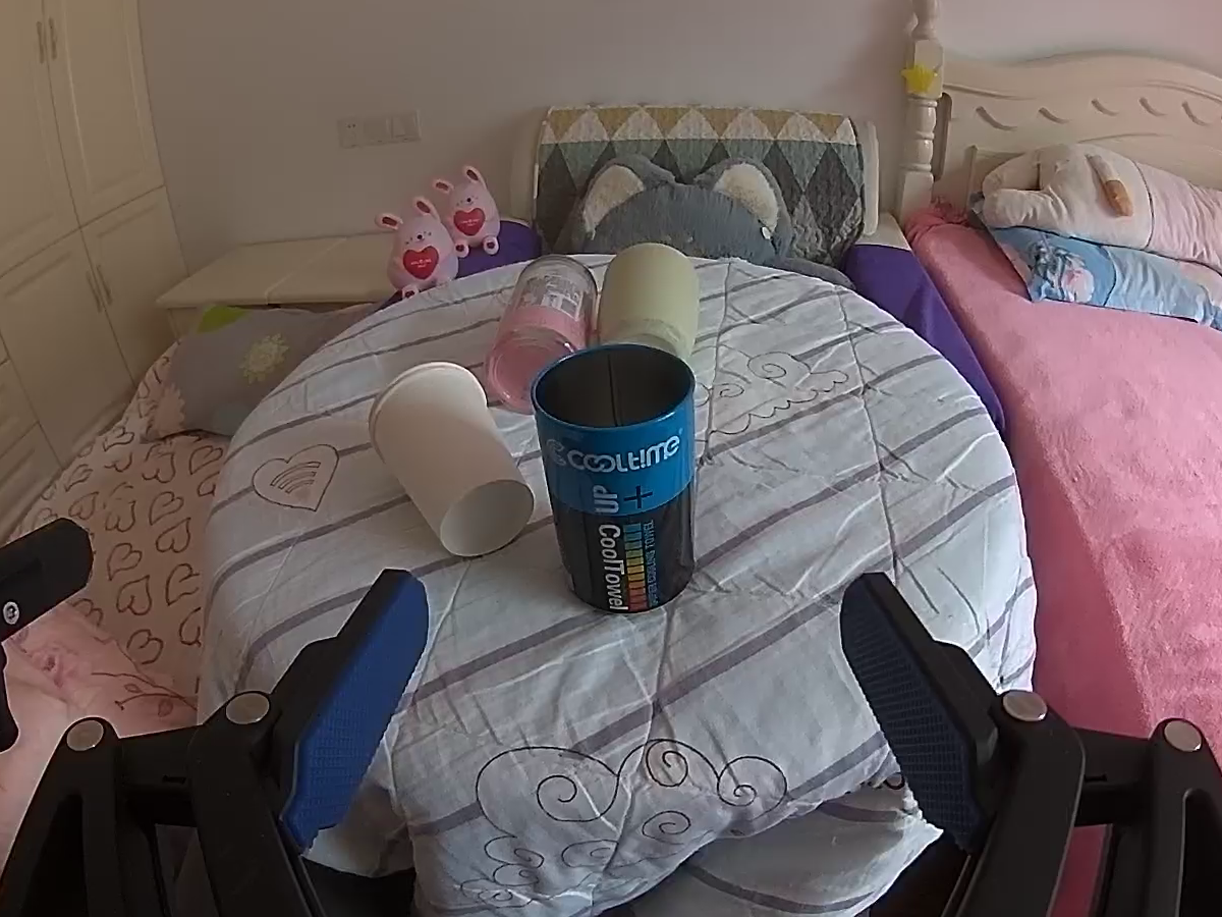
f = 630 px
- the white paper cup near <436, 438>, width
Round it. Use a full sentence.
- The white paper cup near <436, 438> is approximately 6 centimetres in width.
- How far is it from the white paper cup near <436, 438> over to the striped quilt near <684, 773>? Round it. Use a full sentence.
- The direct distance between the white paper cup near <436, 438> and the striped quilt near <684, 773> works out to 20 centimetres.
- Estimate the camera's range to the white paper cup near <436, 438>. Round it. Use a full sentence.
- The white paper cup near <436, 438> is at a depth of 32 centimetres.
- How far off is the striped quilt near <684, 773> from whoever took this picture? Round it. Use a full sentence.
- The striped quilt near <684, 773> sits 22 centimetres from the camera.
